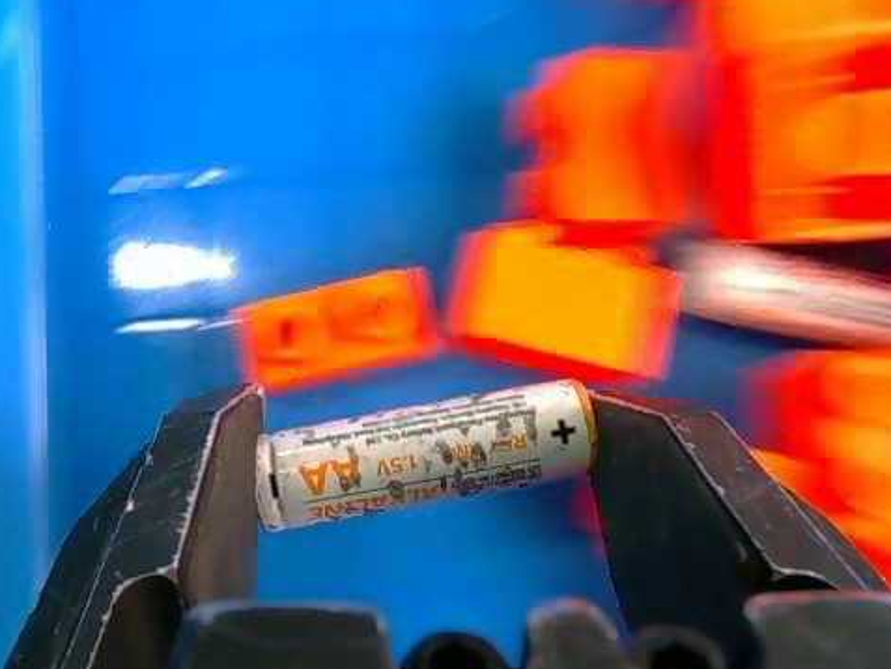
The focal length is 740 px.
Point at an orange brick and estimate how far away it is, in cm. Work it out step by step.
Location: (333, 331)
Edge pixels: (327, 286), (346, 372)
Apparent size = sqrt((346 - 327)^2 + (372 - 286)^2) = 88 px
True size ≈ 1.5 cm
Distance = focal length * true size / apparent size = 740 * 1.5 / 88 = 12.6 cm
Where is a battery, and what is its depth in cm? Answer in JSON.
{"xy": [471, 445], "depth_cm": 10.1}
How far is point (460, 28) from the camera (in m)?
0.15
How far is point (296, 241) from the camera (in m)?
0.14
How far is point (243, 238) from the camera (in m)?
0.14
